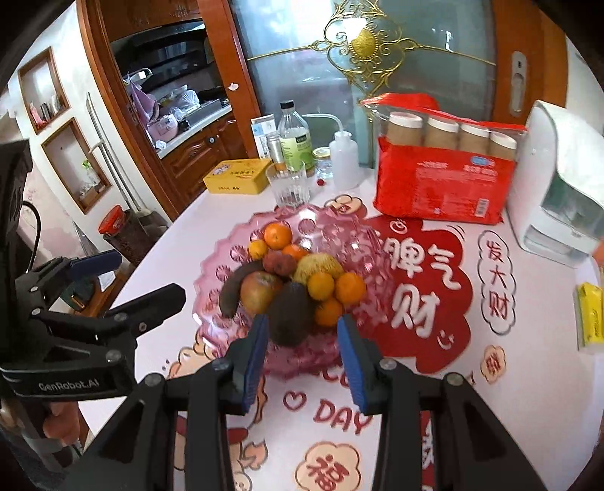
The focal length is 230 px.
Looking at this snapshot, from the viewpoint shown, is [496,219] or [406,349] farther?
[496,219]

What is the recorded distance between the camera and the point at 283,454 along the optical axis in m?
0.21

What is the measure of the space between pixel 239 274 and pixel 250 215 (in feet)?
0.69

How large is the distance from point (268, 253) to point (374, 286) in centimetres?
16.1

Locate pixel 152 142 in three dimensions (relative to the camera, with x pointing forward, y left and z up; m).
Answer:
(0.957, 0.834, 0.651)

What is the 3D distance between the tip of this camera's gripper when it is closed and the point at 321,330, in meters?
0.17

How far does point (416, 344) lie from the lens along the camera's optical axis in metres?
0.27

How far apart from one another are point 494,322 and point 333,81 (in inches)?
23.41

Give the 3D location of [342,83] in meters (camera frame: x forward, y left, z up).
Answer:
(0.423, -0.093, 0.418)

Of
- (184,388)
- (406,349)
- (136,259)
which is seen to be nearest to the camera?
(184,388)

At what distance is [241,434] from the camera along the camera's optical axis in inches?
9.24

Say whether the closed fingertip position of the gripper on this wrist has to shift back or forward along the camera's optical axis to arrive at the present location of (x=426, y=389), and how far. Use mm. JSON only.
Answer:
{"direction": "back", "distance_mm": 63}

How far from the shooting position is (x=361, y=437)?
21.3 cm

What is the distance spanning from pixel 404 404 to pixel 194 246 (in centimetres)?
50.6

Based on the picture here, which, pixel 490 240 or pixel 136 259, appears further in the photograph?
pixel 136 259

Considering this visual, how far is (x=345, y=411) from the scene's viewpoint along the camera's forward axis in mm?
240

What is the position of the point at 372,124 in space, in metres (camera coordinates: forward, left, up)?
(0.480, -0.170, 0.333)

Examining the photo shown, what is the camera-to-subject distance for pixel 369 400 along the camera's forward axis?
0.217 ft

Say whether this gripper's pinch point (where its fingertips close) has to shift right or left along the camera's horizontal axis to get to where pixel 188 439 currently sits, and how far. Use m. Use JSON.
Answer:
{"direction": "left", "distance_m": 0.033}

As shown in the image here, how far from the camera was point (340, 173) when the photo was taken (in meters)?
0.48

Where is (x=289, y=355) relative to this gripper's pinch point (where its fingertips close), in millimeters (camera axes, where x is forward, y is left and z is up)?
(127, 17, -77)

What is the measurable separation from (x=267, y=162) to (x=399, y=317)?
47.5 cm

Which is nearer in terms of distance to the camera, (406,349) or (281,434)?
(281,434)

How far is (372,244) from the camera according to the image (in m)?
0.31

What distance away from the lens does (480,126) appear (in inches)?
10.00

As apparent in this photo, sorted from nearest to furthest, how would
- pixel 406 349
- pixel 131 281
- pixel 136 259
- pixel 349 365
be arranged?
pixel 349 365 < pixel 406 349 < pixel 131 281 < pixel 136 259

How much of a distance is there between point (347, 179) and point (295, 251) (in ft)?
0.78
